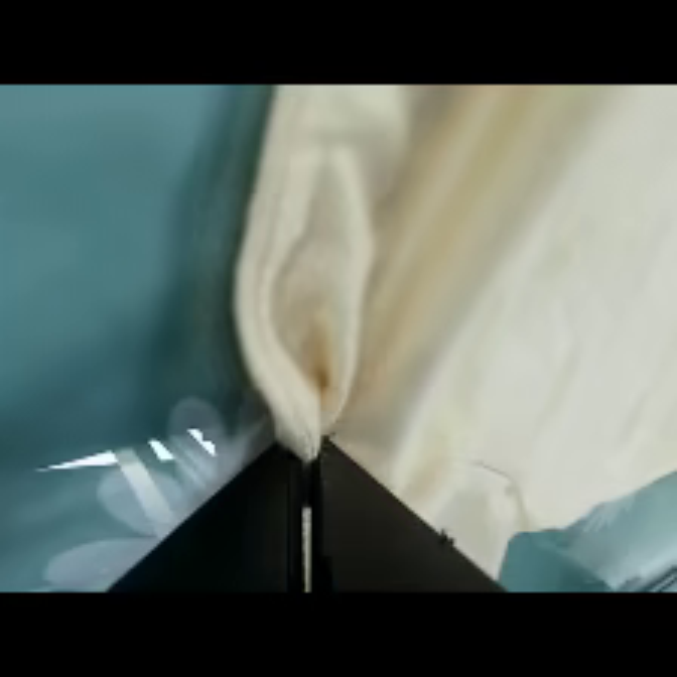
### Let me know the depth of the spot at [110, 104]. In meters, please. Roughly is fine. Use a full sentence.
The estimated depth of the spot at [110, 104] from the camera is 0.12 m.

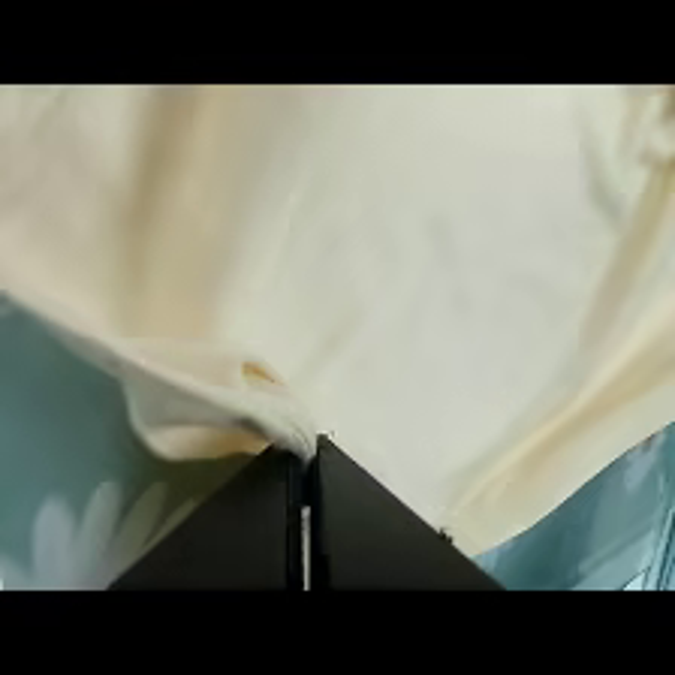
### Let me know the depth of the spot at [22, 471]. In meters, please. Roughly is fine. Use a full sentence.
The estimated depth of the spot at [22, 471] from the camera is 0.22 m.

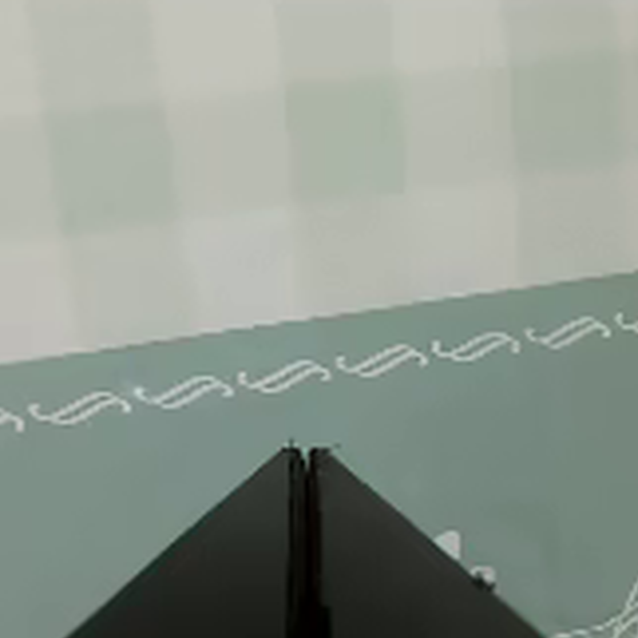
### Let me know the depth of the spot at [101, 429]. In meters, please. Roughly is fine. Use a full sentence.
The estimated depth of the spot at [101, 429] from the camera is 0.32 m.

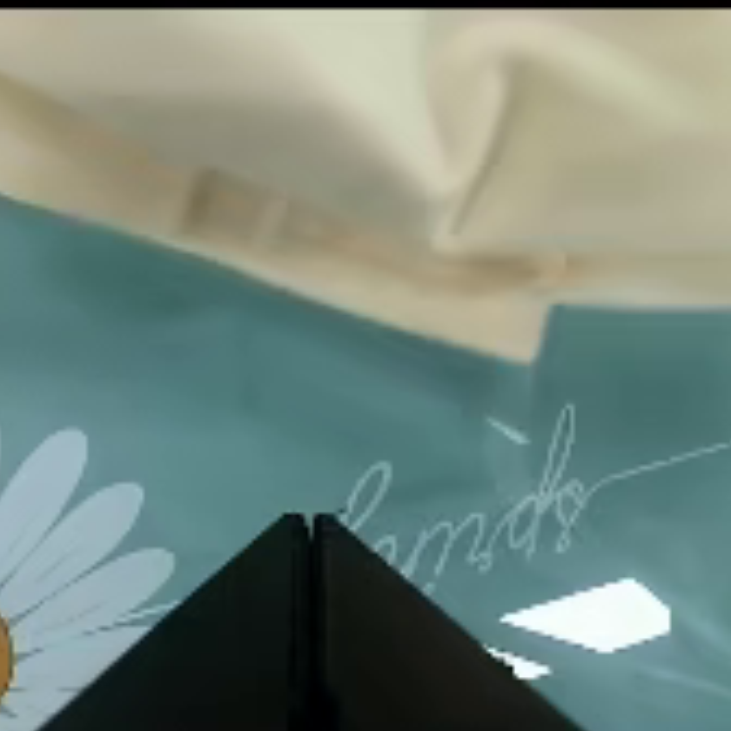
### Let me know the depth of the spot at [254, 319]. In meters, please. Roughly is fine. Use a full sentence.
The estimated depth of the spot at [254, 319] from the camera is 0.25 m.

